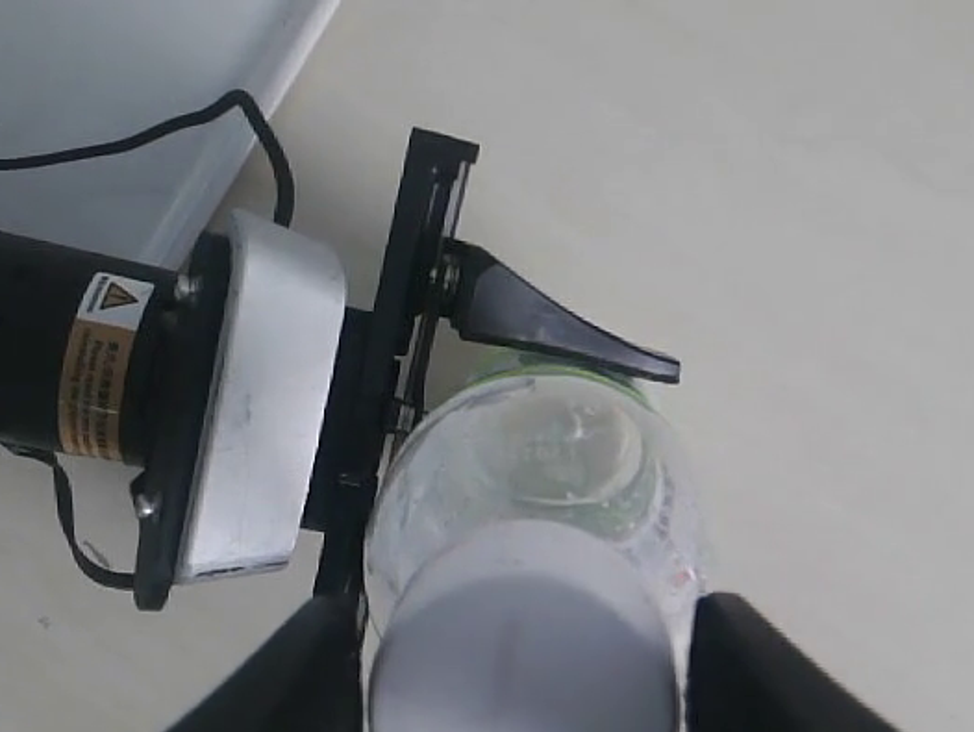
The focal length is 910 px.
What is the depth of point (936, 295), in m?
0.34
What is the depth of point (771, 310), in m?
0.34
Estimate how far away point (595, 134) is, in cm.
33.6
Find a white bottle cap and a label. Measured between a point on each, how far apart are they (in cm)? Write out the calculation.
White bottle cap: pixel (526, 712), depth ≈ 10.9 cm
Label: pixel (115, 301), depth ≈ 23.8 cm
Difference in the image plane ≈ 12.3 cm
Depth difference = 23.8 - 10.9 = 12.9 cm
Straight-line distance = √(difference in the image plane² + depth difference²) = √(12.3² + 12.9²) = 17.8 cm
